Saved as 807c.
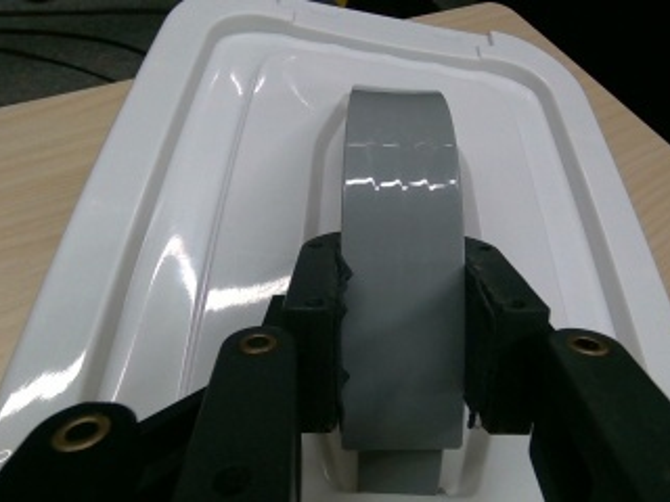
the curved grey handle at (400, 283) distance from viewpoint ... 3.8 inches
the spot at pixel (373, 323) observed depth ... 3.7 inches
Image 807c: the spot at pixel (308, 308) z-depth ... 3.0 inches
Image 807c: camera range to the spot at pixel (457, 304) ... 3.7 inches
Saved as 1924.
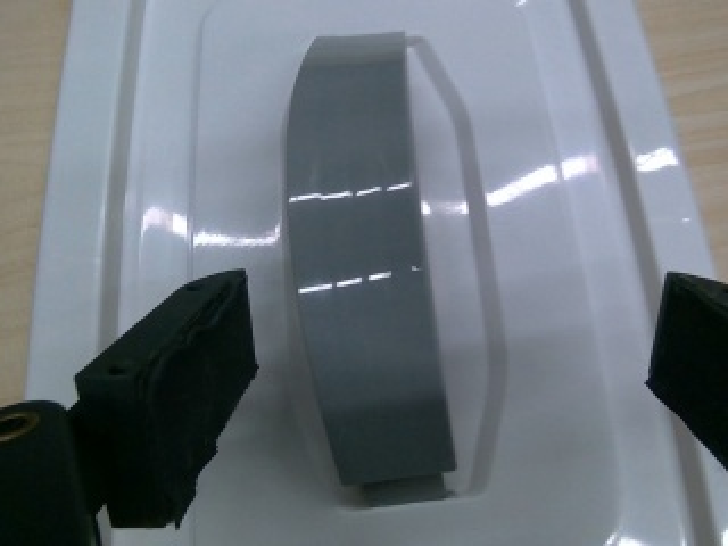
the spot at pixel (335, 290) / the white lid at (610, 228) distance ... 3.5 inches
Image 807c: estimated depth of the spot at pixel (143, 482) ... 2.4 inches
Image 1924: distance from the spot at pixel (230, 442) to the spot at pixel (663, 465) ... 4.3 inches
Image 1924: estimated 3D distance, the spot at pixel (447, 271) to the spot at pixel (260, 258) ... 2.0 inches
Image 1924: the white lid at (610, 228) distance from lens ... 5.3 inches
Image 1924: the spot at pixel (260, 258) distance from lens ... 5.4 inches
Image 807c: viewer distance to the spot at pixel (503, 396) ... 3.1 inches
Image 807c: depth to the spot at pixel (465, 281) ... 3.7 inches
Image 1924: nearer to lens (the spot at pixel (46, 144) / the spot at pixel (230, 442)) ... the spot at pixel (230, 442)
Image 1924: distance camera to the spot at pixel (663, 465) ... 4.7 inches
